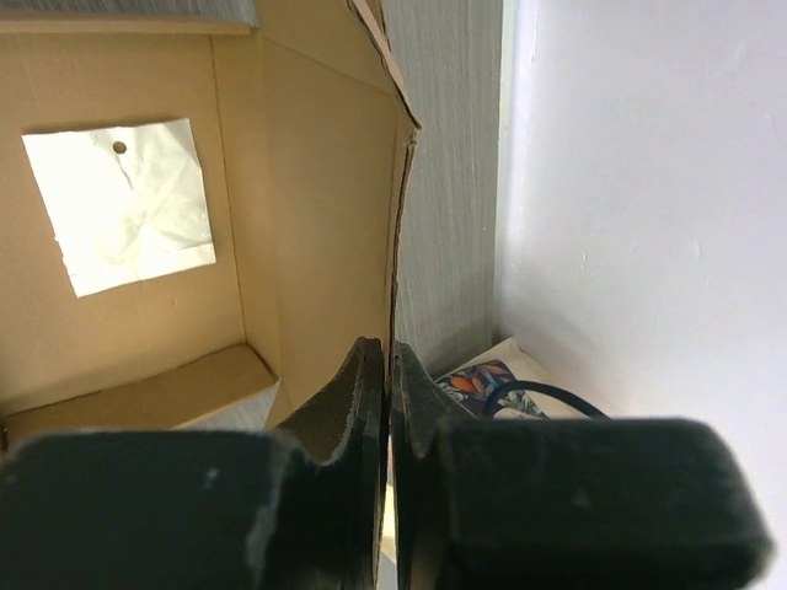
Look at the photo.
> What is the current distance between the fingertips and the box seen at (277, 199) in centimeters? Answer in a sentence.
It's 17.8 centimetres.
